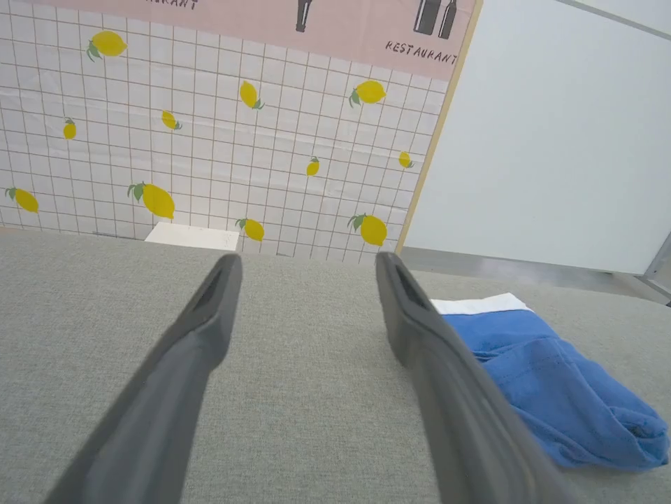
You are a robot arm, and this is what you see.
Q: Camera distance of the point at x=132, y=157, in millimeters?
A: 781 mm.
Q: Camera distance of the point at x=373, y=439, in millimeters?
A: 235 mm.
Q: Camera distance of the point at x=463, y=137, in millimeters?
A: 1064 mm.
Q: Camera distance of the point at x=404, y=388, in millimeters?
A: 281 mm.
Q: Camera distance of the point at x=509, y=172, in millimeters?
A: 1147 mm.
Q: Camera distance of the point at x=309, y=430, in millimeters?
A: 230 mm.
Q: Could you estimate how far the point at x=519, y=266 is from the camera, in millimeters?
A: 1355 mm.
